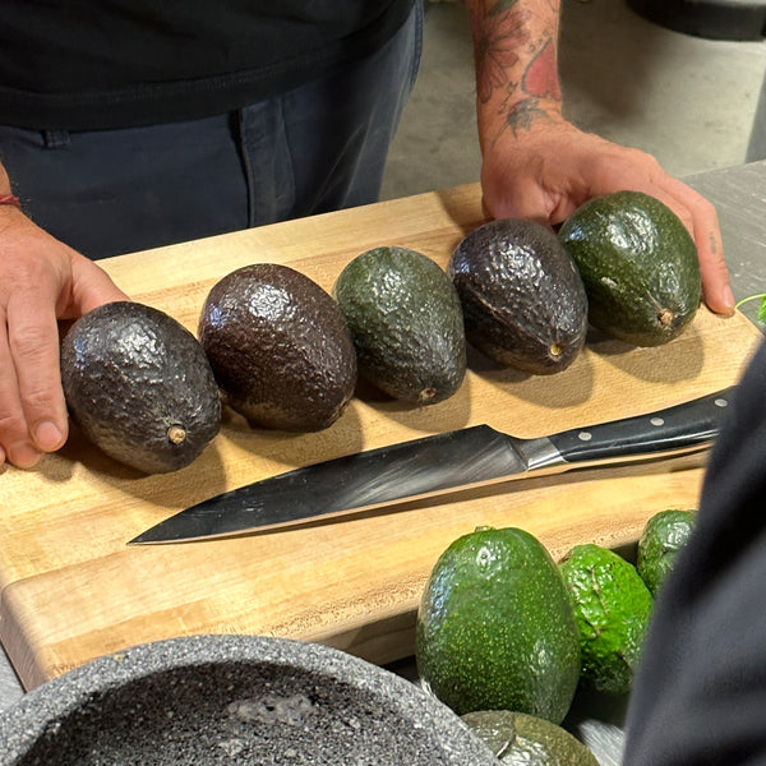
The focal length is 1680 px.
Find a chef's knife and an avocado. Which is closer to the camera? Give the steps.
Chef's knife: at (442, 469), depth ≈ 89.2 cm
Avocado: at (499, 627), depth ≈ 74.0 cm
Compare the depths: 74.0 < 89.2
Closer to the camera: avocado
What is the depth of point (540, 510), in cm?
90.2
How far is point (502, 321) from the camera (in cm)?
94.2
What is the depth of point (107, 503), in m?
0.88
